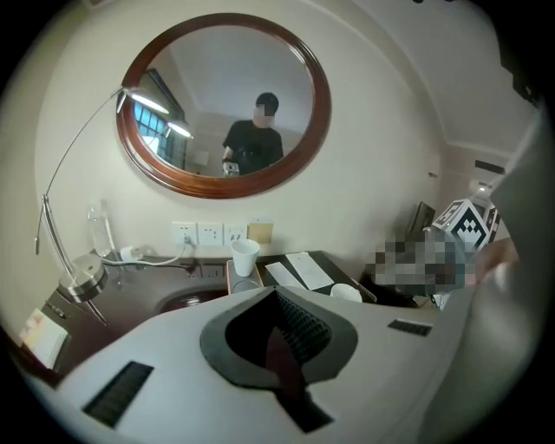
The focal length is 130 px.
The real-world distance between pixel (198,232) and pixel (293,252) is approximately 42.9 cm.
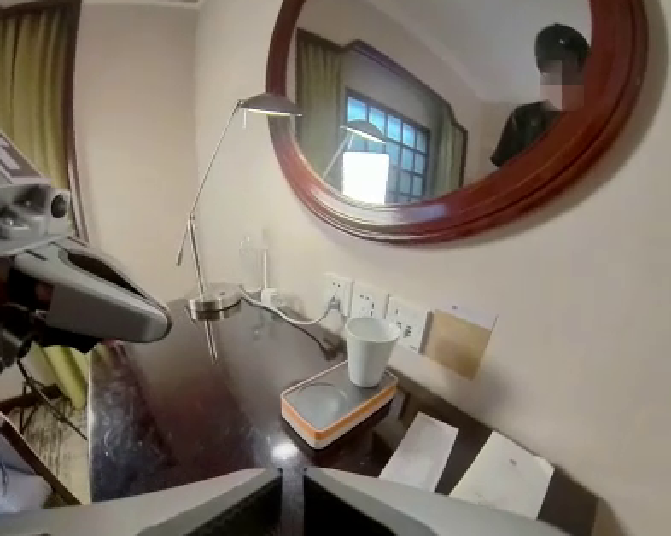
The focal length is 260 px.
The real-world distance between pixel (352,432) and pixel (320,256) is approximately 42.8 cm.
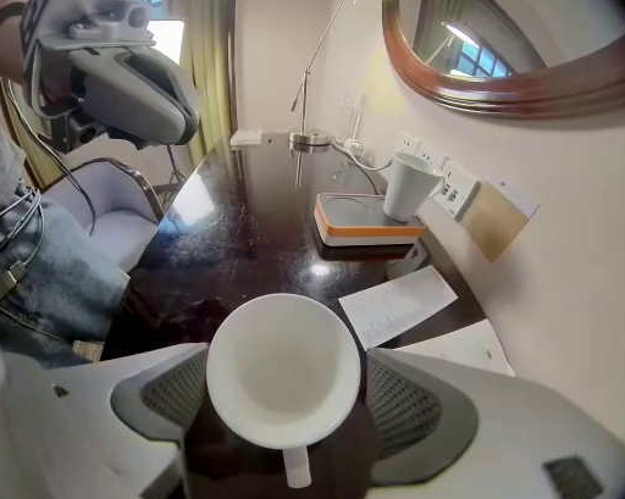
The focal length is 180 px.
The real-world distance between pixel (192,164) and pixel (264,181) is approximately 139.8 cm.
